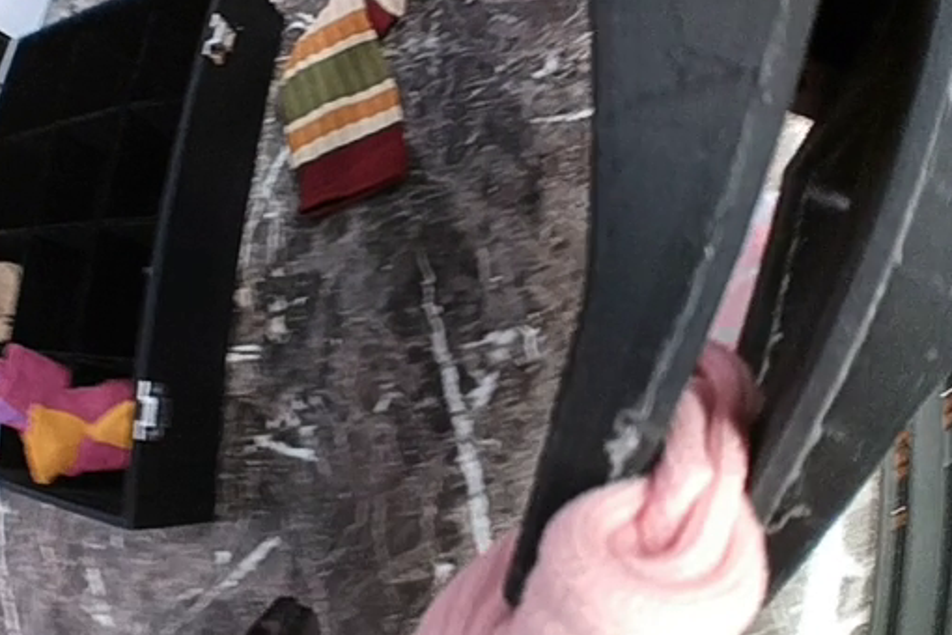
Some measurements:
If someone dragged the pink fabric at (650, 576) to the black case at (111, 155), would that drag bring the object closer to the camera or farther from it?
farther

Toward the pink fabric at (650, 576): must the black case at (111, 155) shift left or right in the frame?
right

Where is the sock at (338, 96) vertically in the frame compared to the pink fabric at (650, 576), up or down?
up

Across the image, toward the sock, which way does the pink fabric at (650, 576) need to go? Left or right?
left

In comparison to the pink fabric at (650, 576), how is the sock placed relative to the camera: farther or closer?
farther

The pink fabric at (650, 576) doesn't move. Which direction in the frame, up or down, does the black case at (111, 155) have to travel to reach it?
down

